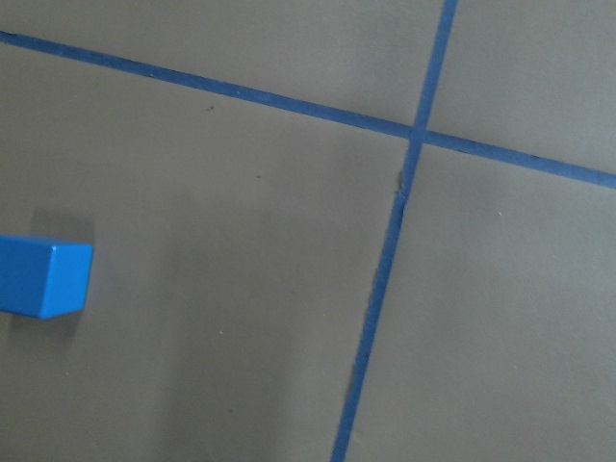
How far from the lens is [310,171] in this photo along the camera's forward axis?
1.128 ft

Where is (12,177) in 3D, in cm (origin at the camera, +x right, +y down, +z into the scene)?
(-23.7, -4.2, 35.5)

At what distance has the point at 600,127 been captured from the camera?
0.33 m

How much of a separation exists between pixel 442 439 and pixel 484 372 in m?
0.06

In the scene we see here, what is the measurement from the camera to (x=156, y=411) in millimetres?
344

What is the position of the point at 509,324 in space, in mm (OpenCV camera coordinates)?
(150, 71, 333)

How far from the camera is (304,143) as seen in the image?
345mm

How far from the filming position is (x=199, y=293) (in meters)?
0.34

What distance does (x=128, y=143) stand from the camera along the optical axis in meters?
0.35

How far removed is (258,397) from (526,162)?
0.889 feet

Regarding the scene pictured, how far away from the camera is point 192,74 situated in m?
0.35

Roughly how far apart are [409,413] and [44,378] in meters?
0.28

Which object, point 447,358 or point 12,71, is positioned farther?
point 12,71

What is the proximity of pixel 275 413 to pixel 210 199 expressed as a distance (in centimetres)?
17.2

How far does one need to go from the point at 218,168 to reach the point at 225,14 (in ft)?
0.40

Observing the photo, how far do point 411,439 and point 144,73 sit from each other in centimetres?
34.9

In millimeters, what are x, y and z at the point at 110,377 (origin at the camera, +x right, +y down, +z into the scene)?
(-155, 116, 347)

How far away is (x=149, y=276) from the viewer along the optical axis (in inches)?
13.69

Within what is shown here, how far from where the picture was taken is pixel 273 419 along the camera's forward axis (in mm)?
340
